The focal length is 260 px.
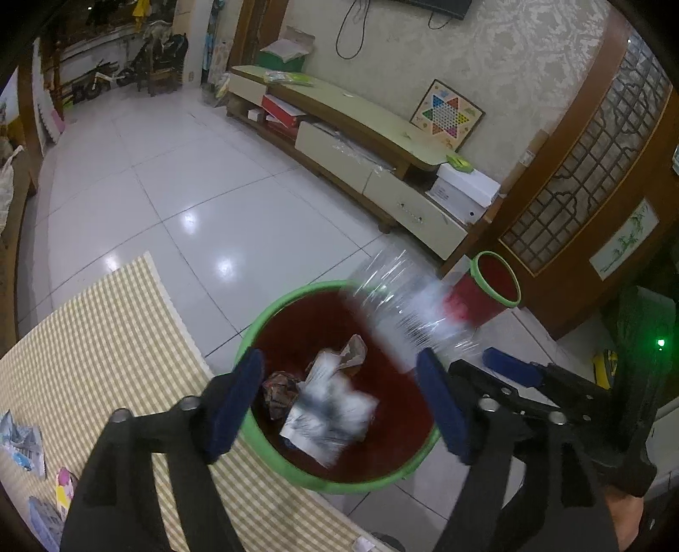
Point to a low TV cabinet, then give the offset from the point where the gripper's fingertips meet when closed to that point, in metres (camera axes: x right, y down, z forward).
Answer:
[360, 140], offset (0.088, -0.647, 0.839)

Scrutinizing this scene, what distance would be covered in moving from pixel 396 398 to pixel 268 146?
1.472 m

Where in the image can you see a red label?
(403,302)

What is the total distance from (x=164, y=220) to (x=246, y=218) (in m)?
0.347

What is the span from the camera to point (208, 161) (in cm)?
111.8

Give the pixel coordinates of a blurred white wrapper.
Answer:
(331,408)

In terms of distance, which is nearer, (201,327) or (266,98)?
(201,327)

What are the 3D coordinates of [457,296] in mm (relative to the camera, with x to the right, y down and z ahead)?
(449, 36, 927)

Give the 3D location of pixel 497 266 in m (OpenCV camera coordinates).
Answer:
(0.613, -0.081, 0.887)

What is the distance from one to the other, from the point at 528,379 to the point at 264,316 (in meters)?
0.252

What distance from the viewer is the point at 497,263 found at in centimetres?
87.8

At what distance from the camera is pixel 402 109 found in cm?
110.2

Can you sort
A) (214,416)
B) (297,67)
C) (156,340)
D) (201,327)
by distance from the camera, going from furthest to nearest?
(297,67) → (201,327) → (156,340) → (214,416)

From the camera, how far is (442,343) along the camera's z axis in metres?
0.157

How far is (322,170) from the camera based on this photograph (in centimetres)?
118.2

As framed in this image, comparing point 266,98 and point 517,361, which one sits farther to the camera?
point 266,98

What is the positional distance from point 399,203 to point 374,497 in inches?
41.02

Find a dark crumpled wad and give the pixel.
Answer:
[278, 393]

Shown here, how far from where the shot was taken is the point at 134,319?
23.3 cm

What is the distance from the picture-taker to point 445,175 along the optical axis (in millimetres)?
883

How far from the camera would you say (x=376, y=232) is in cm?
112.2
